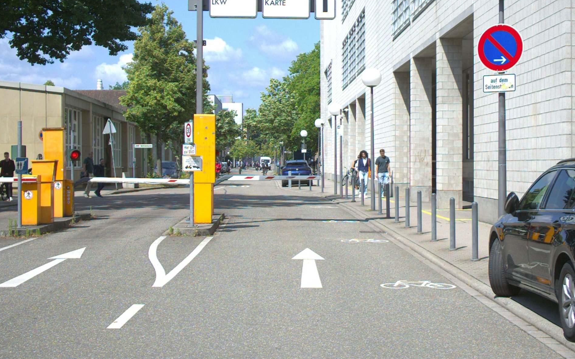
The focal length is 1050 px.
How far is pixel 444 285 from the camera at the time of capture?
12.7 meters

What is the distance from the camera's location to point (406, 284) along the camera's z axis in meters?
12.7

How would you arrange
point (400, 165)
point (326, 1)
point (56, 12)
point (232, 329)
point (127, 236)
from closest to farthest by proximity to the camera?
1. point (232, 329)
2. point (127, 236)
3. point (326, 1)
4. point (56, 12)
5. point (400, 165)

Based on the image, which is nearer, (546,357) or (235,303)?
(546,357)

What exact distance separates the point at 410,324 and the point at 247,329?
155 cm

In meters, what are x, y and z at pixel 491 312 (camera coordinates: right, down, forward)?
(2.06, 1.34, 10.57)

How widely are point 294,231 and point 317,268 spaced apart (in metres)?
6.95

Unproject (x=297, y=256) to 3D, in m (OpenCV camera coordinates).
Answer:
(0.15, 1.16, 15.99)

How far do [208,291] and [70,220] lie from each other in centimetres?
1169

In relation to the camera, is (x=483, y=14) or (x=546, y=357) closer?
(x=546, y=357)

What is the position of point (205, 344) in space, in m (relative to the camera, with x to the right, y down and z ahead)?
(-0.66, 1.33, 8.51)

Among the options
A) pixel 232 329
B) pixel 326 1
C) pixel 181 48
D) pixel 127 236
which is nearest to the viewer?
pixel 232 329

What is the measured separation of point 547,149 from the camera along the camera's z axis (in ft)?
60.3

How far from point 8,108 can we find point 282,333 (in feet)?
142

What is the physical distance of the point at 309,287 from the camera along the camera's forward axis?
12.2m

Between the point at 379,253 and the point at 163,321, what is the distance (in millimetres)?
7522

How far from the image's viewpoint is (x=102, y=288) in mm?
11929

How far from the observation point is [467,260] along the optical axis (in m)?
15.1

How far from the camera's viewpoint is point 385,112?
45.6 metres

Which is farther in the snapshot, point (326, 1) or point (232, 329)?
point (326, 1)

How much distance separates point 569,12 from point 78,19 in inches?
907

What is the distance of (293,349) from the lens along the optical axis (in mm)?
8291

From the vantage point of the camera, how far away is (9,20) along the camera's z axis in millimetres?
37313
